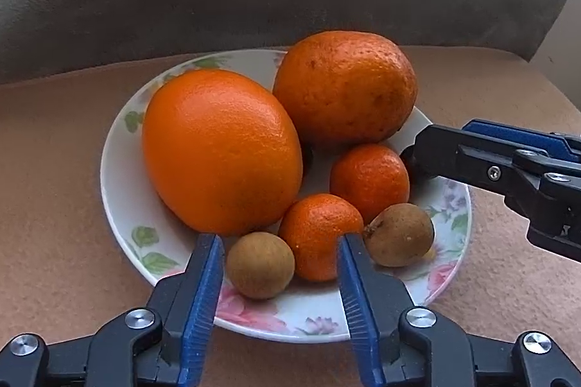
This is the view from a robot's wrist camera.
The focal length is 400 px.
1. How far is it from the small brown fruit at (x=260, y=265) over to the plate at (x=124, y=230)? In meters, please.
0.054 m.
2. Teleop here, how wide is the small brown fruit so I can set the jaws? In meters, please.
0.026 m.
